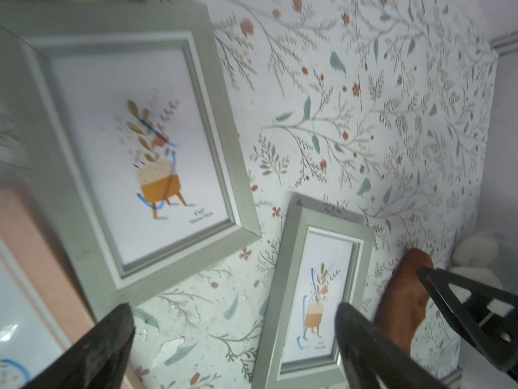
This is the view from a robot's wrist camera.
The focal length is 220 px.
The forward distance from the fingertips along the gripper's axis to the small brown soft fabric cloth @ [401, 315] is 14 centimetres.
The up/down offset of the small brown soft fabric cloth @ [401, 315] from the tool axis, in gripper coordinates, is 21 centimetres down.
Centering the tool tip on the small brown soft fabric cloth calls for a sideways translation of 23 centimetres to the right.
